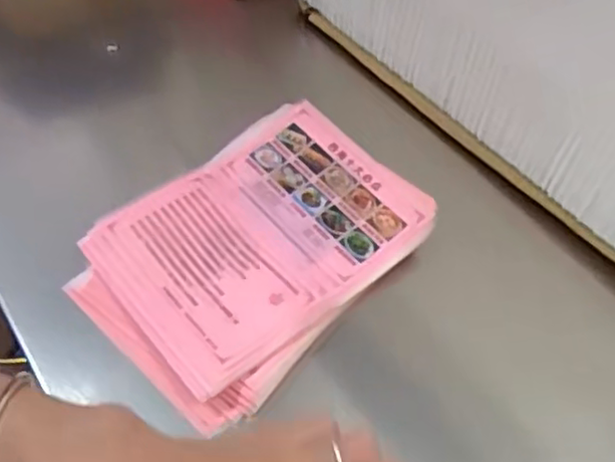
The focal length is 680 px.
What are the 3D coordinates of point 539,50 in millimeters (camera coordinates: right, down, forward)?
(136, -106, 404)

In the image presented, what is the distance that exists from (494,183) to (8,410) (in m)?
0.329

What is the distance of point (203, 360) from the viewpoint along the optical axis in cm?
34.6

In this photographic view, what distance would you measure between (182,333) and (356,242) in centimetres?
11.6

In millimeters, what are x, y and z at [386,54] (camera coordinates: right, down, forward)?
(57, -126, 489)

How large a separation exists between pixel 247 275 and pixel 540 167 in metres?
0.196

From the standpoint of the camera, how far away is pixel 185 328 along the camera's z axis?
357 mm

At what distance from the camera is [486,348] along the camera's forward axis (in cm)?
51.0

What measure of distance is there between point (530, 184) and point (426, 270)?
0.127 metres

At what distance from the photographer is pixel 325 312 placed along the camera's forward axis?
372 millimetres

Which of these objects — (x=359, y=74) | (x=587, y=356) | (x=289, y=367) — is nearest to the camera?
(x=289, y=367)

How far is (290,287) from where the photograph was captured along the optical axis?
37.9 centimetres

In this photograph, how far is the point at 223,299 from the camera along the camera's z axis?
1.212 feet

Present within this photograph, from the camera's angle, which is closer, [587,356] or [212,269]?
[212,269]

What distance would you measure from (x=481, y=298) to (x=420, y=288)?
5.5 centimetres

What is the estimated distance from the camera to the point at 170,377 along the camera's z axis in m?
0.350

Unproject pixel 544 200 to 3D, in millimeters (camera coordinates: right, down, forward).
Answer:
(149, -19, 435)

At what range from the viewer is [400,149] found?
1.710 feet

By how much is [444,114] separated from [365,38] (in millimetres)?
84

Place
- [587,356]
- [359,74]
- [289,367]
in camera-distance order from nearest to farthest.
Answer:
[289,367] → [587,356] → [359,74]

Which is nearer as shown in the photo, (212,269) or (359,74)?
(212,269)

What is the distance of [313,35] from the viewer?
1.776 ft
